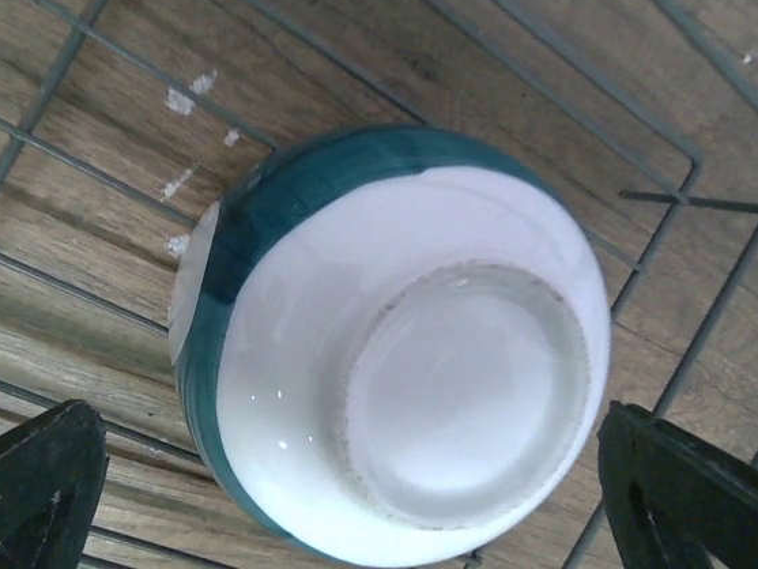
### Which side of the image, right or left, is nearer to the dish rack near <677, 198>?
right

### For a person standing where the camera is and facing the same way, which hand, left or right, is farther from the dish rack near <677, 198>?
left

